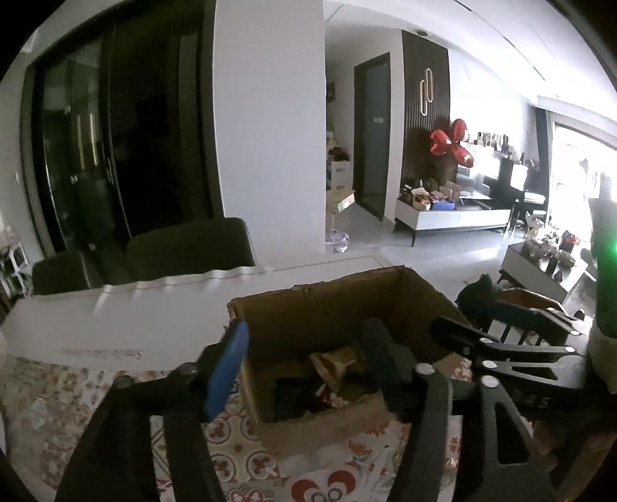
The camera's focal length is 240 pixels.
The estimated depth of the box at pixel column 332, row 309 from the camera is 29.8 centimeters.
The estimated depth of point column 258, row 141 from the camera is 111.3 centimeters.
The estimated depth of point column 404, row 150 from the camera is 209.9 centimeters.
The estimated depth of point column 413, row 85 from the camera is 171.5 centimeters.
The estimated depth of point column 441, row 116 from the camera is 192.6 centimeters.
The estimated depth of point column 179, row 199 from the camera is 132.6 centimeters.
